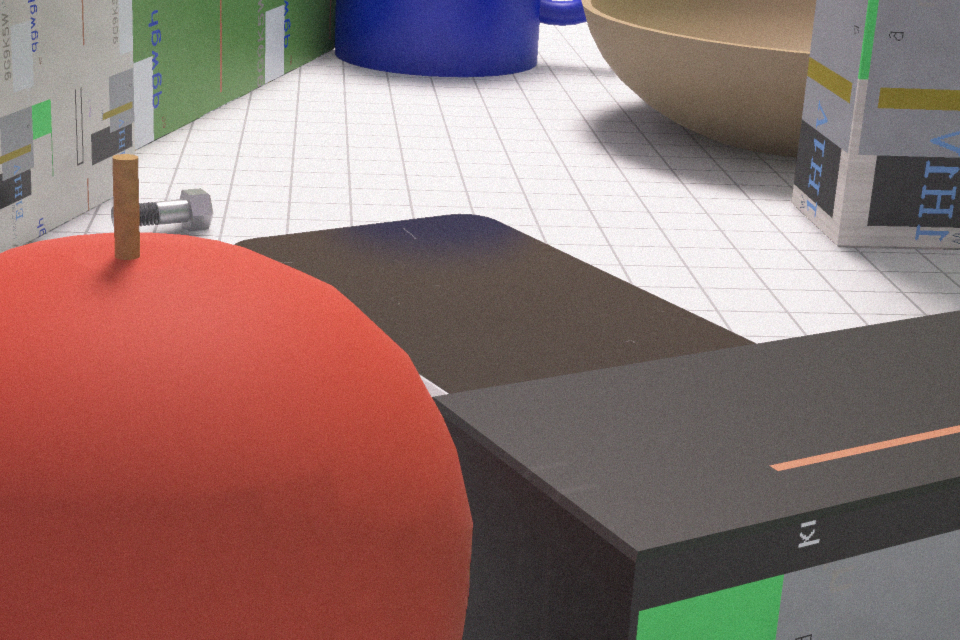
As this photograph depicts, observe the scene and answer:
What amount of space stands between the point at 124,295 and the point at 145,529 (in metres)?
0.03

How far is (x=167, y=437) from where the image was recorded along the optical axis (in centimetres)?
14.0

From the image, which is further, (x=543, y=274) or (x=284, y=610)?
(x=543, y=274)

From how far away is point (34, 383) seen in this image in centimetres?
14.1

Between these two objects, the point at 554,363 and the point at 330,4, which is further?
the point at 330,4

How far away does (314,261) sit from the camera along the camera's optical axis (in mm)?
354

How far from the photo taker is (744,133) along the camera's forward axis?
19.41 inches

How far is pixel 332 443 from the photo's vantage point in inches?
5.80

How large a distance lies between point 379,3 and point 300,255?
26.6 centimetres

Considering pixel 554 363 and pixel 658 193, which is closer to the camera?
pixel 554 363

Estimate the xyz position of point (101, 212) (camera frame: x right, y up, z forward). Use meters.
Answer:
(-0.097, 0.028, 0.410)

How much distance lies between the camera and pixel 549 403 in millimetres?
206

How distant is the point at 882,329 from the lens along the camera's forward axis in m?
0.24

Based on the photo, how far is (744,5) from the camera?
23.48 inches

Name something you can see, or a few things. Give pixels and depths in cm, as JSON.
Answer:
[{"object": "bolt", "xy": [178, 211], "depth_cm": 39.5}]

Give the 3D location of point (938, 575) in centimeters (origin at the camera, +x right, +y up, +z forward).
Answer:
(5.6, -3.1, 19.4)

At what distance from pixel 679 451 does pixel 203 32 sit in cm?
35.3

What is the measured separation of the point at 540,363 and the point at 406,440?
0.15 metres
